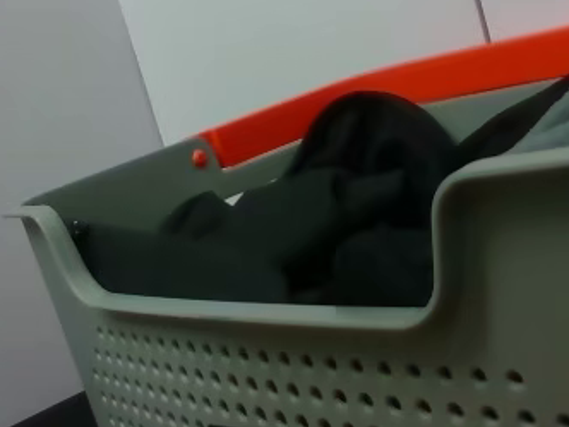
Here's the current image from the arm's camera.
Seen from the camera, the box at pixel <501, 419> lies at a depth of 0.27 meters.
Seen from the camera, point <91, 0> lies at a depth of 0.78 meters.
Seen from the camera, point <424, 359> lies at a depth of 0.28 meters.
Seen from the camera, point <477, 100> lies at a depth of 0.54 meters.
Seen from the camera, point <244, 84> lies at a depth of 0.71 meters.
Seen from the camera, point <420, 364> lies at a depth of 0.28 meters.
